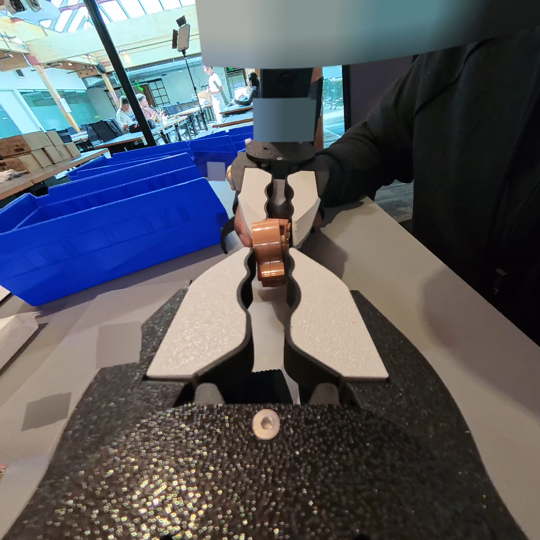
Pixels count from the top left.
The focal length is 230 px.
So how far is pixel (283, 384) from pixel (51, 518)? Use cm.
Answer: 14.9 centimetres.
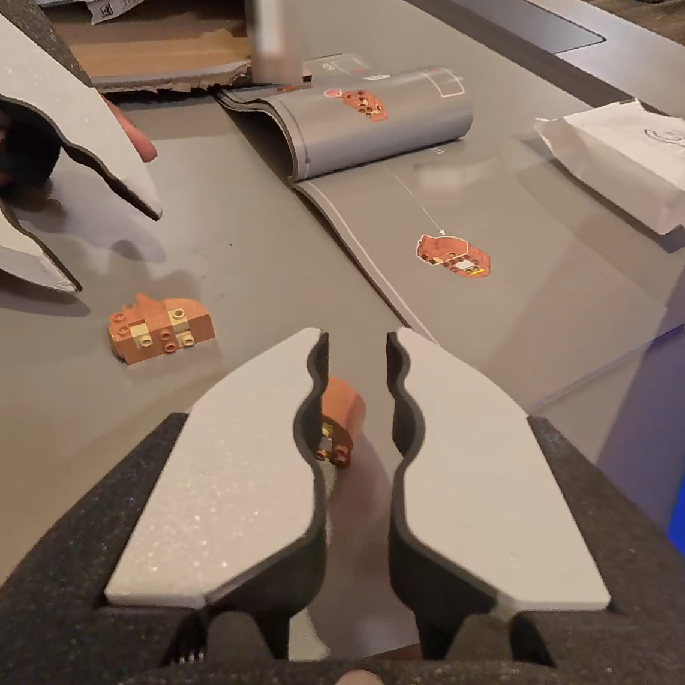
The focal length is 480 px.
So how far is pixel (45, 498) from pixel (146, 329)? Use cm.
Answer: 7.3 centimetres.
